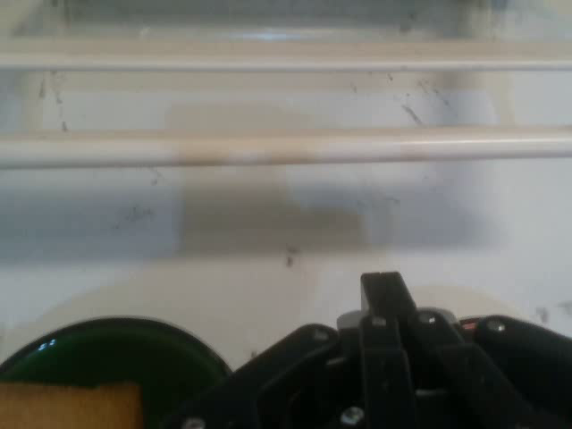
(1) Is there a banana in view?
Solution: No, there isn't
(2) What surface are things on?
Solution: A scuffed white surface
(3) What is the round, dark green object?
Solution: A plate or shallow dish
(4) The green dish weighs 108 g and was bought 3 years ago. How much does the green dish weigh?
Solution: 108 g
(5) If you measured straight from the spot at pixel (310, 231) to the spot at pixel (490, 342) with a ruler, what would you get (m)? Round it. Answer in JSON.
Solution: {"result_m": 0.25}
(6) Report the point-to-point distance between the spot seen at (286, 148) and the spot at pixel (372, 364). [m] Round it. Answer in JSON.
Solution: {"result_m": 0.17}
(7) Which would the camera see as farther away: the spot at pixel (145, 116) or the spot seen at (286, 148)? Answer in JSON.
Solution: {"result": "spot at pixel (145, 116)"}
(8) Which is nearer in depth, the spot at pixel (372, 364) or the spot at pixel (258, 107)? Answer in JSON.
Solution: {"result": "spot at pixel (372, 364)"}
